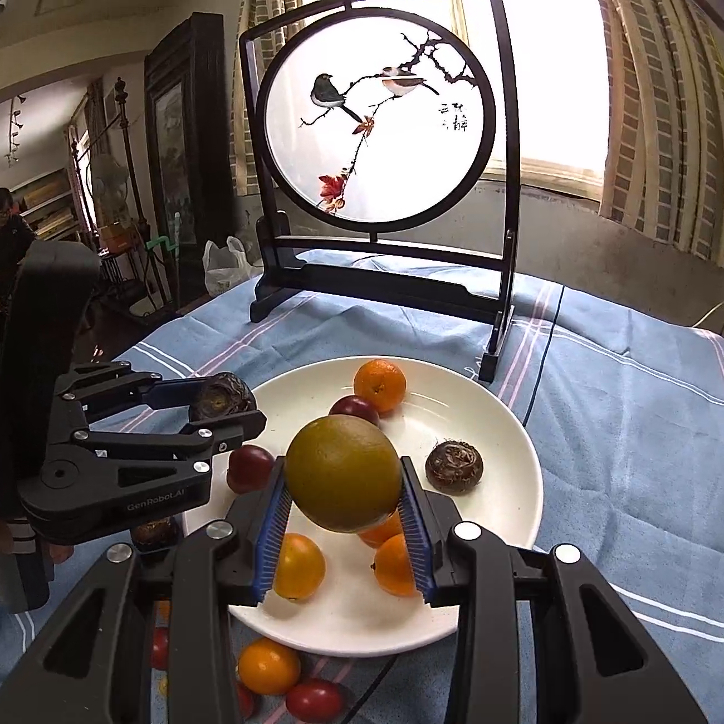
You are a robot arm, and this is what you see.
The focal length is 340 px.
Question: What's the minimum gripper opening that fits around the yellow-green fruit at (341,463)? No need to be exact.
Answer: 0.04 m

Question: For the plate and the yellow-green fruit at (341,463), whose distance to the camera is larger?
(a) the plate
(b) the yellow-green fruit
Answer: a

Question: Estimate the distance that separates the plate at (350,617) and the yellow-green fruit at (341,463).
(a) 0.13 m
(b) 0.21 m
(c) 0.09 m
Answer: a

